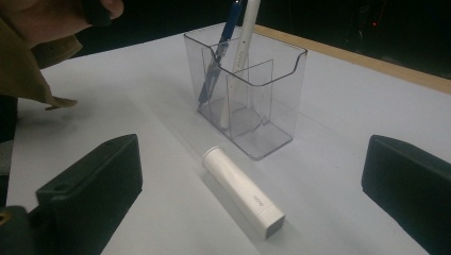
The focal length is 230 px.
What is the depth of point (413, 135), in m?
0.254
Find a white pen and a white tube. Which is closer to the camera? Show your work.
White pen: at (238, 62), depth ~ 25.7 cm
White tube: at (265, 216), depth ~ 16.7 cm
Comparison: 16.7 < 25.7
Closer: white tube
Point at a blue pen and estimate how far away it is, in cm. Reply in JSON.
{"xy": [213, 70], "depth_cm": 22.9}
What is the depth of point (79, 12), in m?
0.262
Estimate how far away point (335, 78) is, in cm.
37.0
